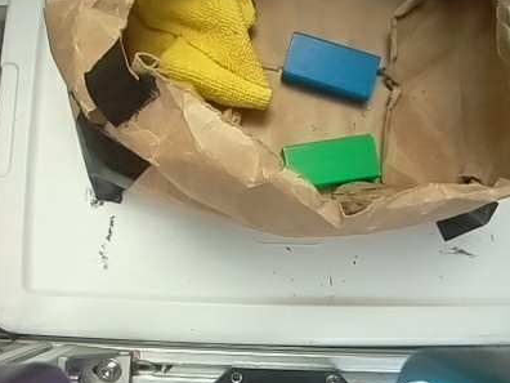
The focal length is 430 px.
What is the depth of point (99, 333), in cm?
28.1
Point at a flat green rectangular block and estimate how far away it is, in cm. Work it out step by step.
Position in the image: (331, 160)
Edges: (327, 139), (335, 186)
Apparent size = √((335 − 327)² + (186 − 139)²) = 48 px
Real size ≈ 3.2 cm
Depth = focal length × real size ÷ apparent size = 430 × 3.2 ÷ 48 = 28.7 cm
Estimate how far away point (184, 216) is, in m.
0.286
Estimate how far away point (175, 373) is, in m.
0.282
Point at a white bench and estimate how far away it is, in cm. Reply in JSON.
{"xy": [281, 286], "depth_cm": 28.2}
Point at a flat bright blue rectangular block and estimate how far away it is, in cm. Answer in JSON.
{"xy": [331, 65], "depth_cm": 27.6}
